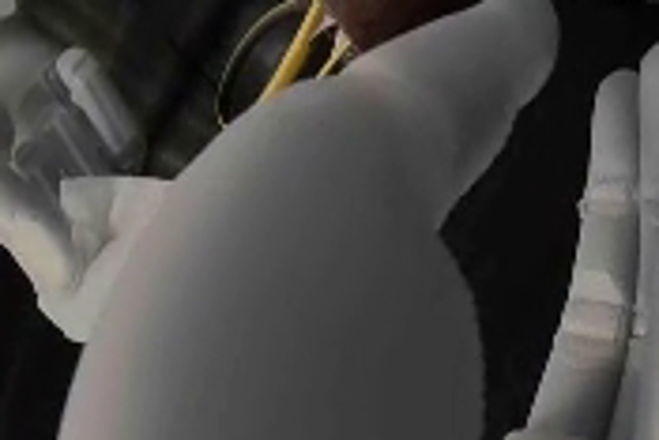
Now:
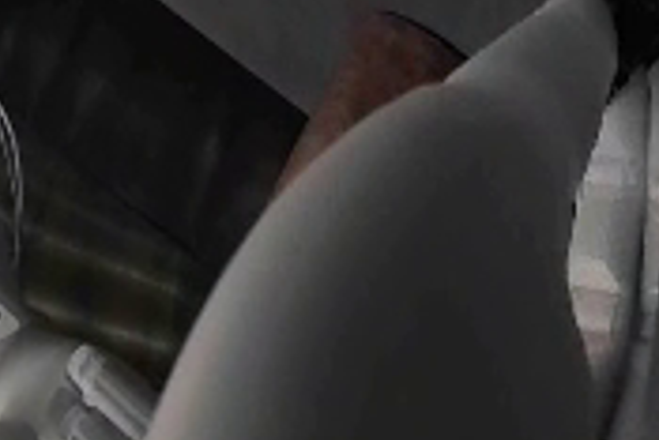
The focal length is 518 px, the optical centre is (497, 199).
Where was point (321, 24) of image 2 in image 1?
out of view
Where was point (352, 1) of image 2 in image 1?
out of view
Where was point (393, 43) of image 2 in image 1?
out of view
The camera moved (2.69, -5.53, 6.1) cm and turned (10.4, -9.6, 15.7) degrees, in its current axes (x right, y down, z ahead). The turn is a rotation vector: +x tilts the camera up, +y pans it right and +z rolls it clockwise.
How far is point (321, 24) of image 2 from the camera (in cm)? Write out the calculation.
Same point in image 1: out of view, so can't triangulate
Depth by eye ~ 29.9 cm
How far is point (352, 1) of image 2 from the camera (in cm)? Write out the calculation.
Same point in image 1: out of view, so can't triangulate
Depth by eye ~ 24.7 cm
